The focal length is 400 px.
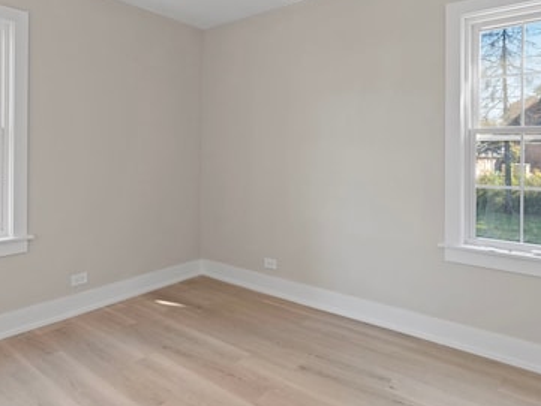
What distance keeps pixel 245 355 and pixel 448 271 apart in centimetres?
154

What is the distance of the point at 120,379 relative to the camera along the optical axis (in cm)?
251

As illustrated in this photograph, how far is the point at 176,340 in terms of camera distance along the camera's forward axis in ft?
9.86

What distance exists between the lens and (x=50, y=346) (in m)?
2.87

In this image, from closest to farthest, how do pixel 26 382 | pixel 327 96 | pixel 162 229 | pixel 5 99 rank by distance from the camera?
pixel 26 382, pixel 5 99, pixel 327 96, pixel 162 229

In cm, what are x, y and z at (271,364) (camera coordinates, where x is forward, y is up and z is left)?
(271, -102, 0)

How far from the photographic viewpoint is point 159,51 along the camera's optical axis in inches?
151

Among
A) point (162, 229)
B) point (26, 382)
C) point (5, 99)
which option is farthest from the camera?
point (162, 229)

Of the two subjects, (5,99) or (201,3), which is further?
(201,3)

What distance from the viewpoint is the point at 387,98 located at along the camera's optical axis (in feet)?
10.2

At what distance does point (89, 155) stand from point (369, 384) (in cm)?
274

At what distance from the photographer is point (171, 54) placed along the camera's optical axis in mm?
3950

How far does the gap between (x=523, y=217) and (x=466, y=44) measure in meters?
1.25

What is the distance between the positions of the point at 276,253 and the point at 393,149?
4.93 ft

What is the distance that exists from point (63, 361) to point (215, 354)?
0.97 meters

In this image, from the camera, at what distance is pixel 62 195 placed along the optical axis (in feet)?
10.7

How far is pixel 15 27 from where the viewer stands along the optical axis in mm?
2812

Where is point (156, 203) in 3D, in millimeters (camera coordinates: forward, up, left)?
(4024, 18, 1150)

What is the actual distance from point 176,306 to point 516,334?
2.55 metres

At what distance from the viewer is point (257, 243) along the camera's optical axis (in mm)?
4069

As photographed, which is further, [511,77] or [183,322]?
[183,322]

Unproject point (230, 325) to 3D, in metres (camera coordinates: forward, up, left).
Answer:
(3.26, -0.94, 0.32)

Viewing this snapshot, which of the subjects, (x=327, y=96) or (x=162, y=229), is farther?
(x=162, y=229)
